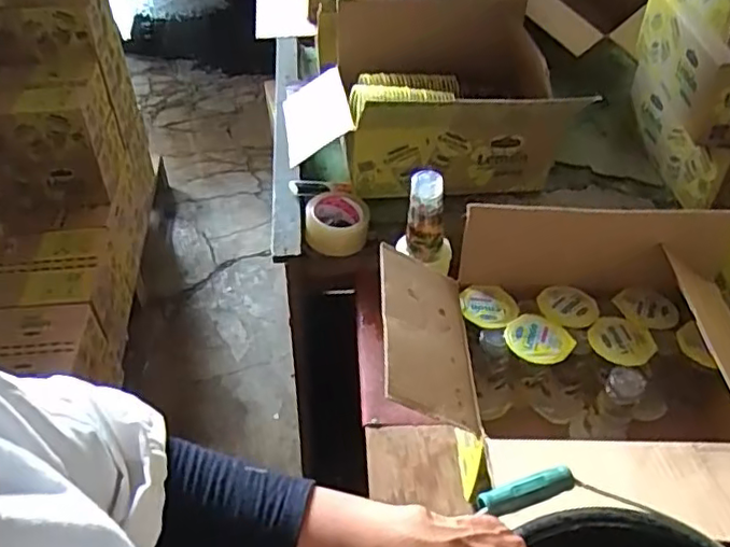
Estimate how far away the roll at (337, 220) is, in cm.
101.6
